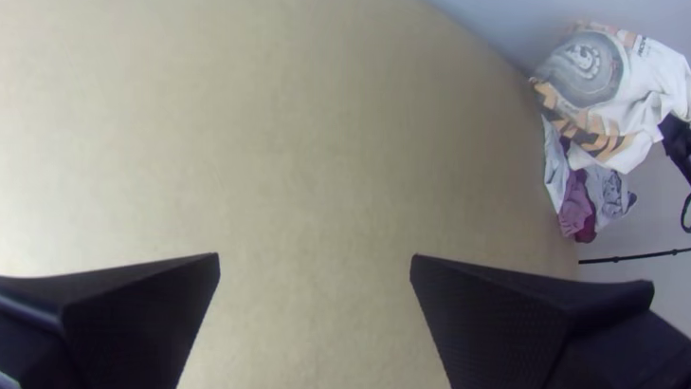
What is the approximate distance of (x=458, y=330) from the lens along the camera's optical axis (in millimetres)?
82

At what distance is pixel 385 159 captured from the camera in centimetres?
36.9

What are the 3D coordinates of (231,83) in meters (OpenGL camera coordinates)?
(-0.106, 0.104, -0.282)

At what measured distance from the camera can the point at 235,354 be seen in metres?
0.25

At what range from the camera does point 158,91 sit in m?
0.24

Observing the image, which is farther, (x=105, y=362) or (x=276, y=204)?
(x=276, y=204)

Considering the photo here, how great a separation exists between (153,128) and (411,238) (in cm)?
29.5

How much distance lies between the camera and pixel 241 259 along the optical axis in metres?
0.27

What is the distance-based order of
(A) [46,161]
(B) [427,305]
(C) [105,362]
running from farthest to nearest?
(A) [46,161] → (B) [427,305] → (C) [105,362]

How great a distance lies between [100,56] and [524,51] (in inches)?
33.67

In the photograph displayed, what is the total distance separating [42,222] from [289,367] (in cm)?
25.3

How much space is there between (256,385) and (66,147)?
0.27m

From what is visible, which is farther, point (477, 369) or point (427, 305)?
point (427, 305)

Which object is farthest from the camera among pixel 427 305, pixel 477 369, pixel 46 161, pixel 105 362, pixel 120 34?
pixel 120 34

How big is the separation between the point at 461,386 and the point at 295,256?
22.9 cm

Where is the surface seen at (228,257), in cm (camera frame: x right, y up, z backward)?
(-9.7, -5.4, -26.0)

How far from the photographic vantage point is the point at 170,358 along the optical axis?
7.0cm

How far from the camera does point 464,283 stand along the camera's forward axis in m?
0.08

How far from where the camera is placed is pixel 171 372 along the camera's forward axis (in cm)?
7.0

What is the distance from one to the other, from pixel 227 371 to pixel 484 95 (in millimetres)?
555

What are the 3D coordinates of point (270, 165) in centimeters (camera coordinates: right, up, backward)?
(-6.8, 2.6, -29.2)

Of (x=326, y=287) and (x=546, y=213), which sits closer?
(x=326, y=287)

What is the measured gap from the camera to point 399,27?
42.7cm
